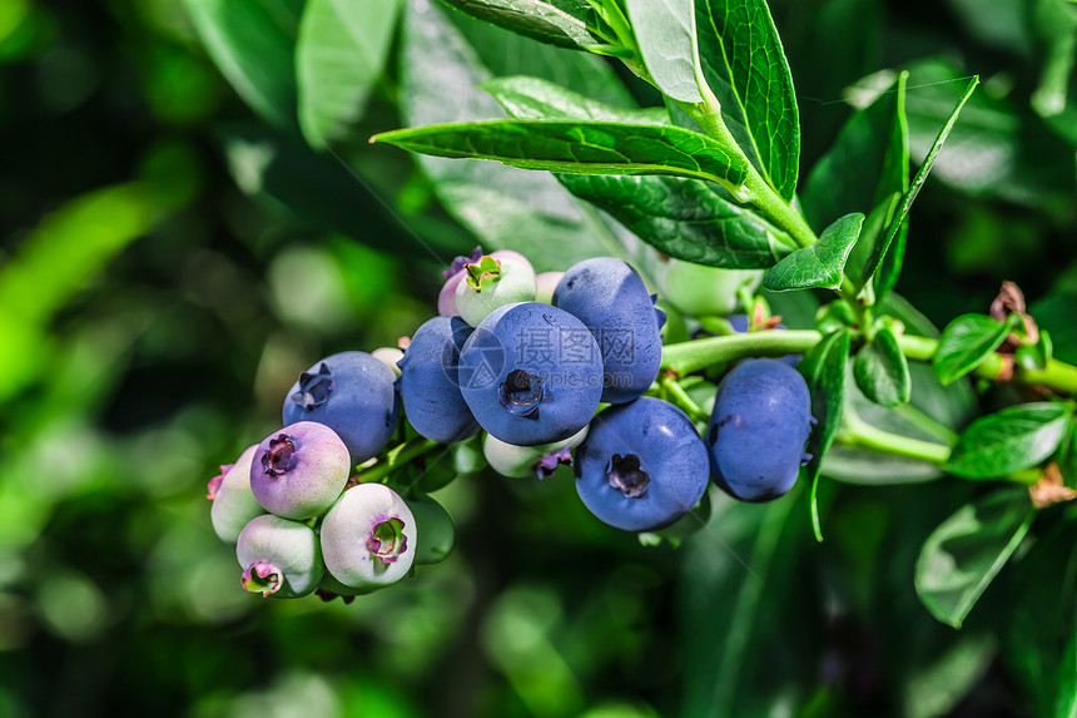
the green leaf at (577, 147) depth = 4.9 inches
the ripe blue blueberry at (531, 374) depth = 4.9 inches
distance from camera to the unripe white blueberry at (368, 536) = 5.3 inches
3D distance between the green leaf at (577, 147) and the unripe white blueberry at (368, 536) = 2.0 inches
